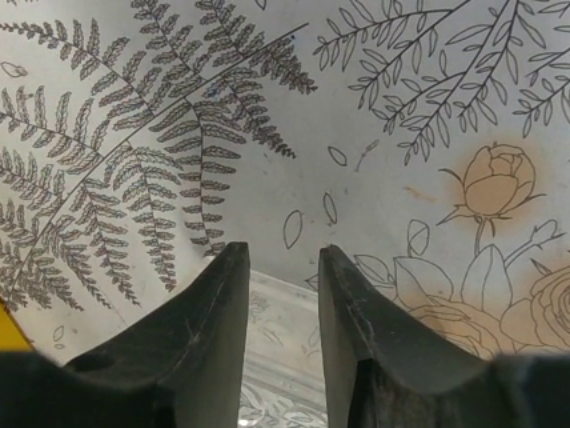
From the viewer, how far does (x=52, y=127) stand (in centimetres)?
17.8

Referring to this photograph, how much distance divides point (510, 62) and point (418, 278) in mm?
61

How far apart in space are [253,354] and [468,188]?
0.088 meters

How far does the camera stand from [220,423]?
0.094m

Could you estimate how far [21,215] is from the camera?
19.8 cm

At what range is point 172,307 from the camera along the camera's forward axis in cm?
9.9

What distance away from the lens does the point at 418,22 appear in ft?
0.425

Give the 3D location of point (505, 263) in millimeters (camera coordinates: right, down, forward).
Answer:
(56, 12, 146)

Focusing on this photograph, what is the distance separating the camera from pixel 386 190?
0.488ft

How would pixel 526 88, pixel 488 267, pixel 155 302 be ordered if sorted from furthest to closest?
pixel 155 302, pixel 488 267, pixel 526 88

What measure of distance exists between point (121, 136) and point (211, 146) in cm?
3.0

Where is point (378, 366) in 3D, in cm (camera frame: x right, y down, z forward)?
(1.2, 1.9, 7.2)

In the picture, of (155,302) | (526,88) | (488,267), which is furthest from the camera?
(155,302)

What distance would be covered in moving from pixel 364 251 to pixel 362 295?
54 millimetres

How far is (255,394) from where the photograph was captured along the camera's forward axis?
19.4 cm

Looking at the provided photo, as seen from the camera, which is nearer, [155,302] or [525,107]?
[525,107]

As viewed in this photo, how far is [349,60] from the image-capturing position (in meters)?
0.139

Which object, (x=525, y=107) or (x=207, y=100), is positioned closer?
(x=525, y=107)

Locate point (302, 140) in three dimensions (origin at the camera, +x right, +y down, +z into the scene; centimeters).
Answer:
(0.5, -1.9, 15.1)

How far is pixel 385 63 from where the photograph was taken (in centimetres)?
13.6

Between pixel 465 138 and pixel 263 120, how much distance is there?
52 millimetres
